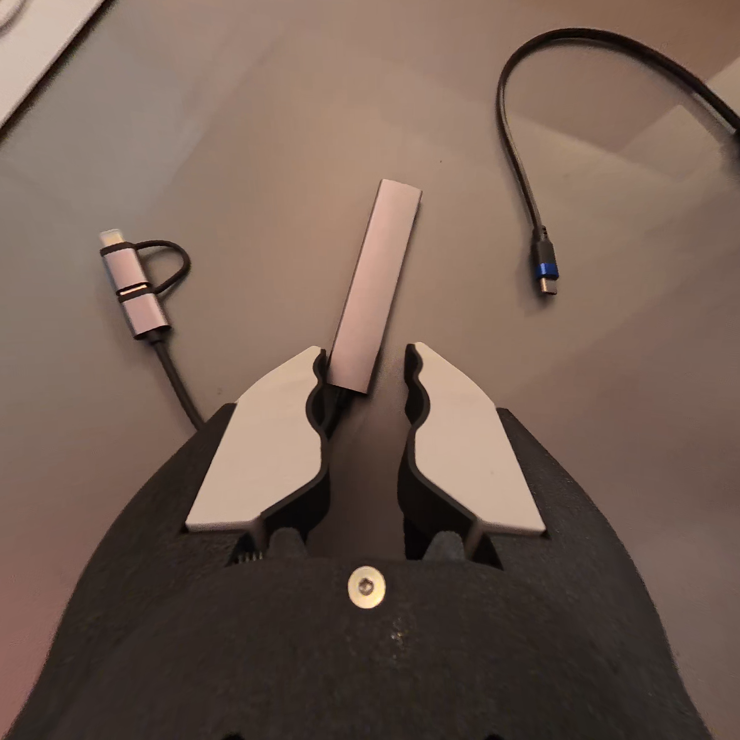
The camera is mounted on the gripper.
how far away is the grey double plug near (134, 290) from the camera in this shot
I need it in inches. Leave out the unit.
6.0

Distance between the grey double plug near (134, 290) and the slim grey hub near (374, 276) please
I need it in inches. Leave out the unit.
4.7

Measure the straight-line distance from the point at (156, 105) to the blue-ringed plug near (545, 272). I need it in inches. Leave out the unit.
9.3

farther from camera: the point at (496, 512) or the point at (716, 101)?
point at (716, 101)

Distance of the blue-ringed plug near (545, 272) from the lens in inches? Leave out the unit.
5.5

